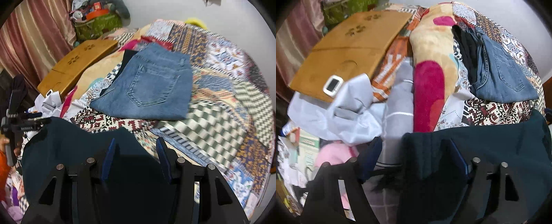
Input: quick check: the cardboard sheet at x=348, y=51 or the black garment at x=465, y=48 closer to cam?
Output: The closer one is the cardboard sheet.
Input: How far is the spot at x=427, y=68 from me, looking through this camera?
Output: Estimated at 0.179 metres.
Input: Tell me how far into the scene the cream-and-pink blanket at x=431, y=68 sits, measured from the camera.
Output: I'd say 0.177 metres.
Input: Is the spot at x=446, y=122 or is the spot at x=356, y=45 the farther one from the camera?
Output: The spot at x=356, y=45 sits farther back.
